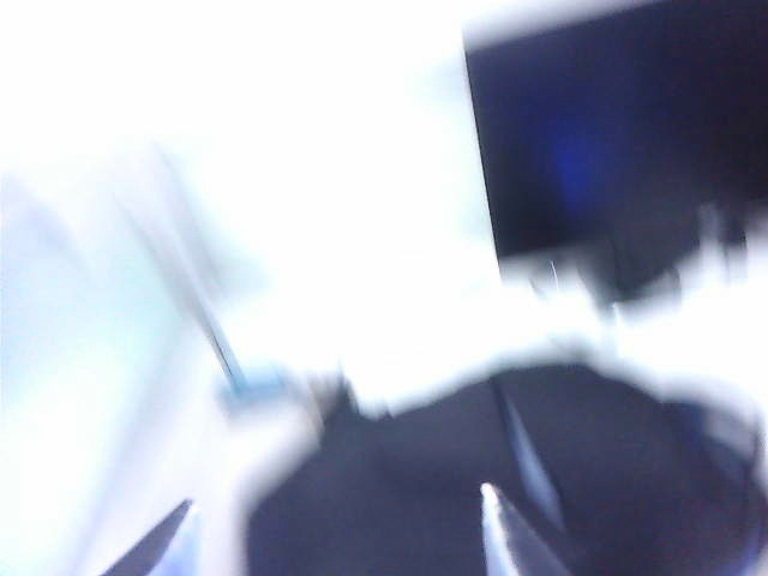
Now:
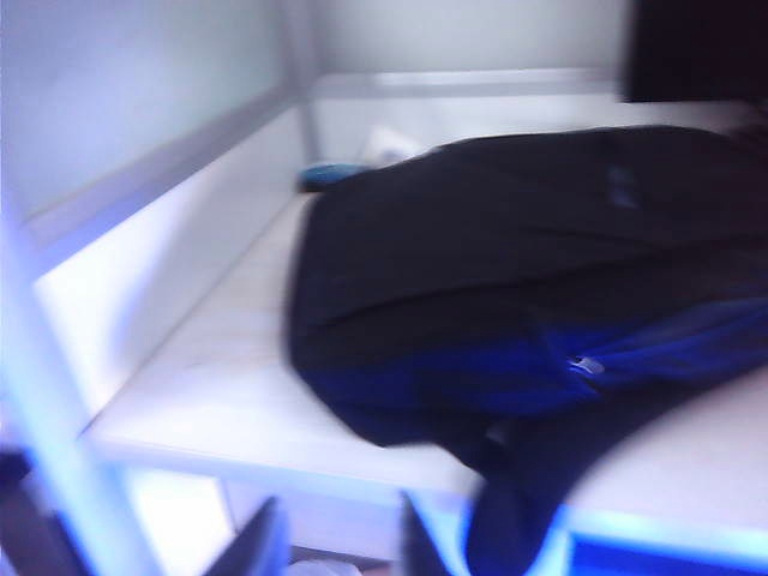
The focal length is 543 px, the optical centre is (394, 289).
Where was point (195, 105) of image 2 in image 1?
[92, 446]
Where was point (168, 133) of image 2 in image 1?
[74, 502]
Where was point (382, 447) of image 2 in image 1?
out of view
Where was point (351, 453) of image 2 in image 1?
out of view
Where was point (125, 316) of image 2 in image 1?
out of view
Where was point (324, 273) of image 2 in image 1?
out of view
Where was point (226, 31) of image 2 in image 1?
[105, 344]
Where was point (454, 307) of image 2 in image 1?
out of view
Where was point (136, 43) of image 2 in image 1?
[21, 448]
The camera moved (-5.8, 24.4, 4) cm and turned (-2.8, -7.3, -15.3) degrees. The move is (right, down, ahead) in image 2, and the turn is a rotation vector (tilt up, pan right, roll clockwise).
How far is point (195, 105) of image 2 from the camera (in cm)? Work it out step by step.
Same point in image 1: (92, 446)
Lens distortion: small
Corrected for the turn = (92, 446) rotated by (2.8, 7.3, 15.3) degrees = (154, 339)
Disparity in y = 339 - 105 = 234 px
Pixels from centre = 339 - 289 = 50 px
Depth = (focal length · move down - pixels from centre · move ahead) / disparity = (543 · 24.4 - 50 · 4) / 234 = (13249.2 - 200) / 234 = 13049.2 / 234 = 55.8 cm
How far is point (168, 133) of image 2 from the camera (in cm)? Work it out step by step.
Same point in image 1: (74, 502)
Lens distortion: small
Corrected for the turn = (74, 502) rotated by (2.8, 7.3, 15.3) degrees = (127, 384)
Disparity in y = 384 - 133 = 251 px
Pixels from centre = 384 - 289 = 95 px
Depth = (focal length · move down - pixels from centre · move ahead) / disparity = (543 · 24.4 - 95 · 4) / 251 = (13249.2 - 380) / 251 = 12869.2 / 251 = 51.3 cm
